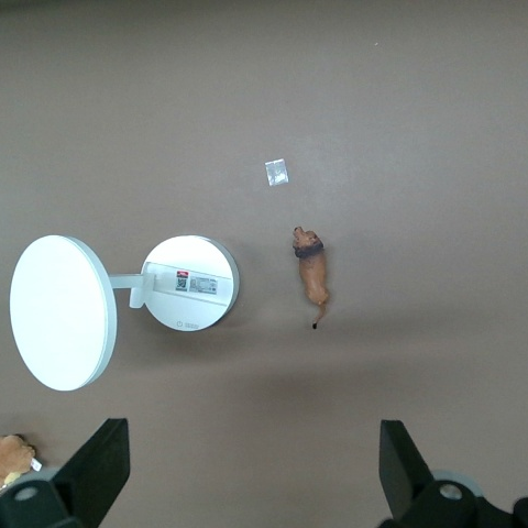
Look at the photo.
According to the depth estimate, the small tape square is 0.53 m from the camera.
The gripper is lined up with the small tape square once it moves 0.00 m right and 0.15 m up.
